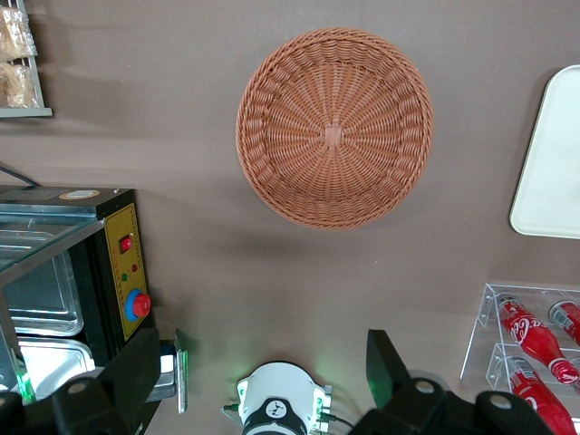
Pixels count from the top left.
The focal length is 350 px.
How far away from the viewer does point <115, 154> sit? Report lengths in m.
0.623 meters
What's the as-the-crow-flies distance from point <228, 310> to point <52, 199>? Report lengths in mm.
367 millimeters
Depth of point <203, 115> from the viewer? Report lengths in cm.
58.8 centimeters
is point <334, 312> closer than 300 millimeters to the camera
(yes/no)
no
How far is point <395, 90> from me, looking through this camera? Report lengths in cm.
52.7 centimeters
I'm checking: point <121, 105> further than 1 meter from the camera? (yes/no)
no
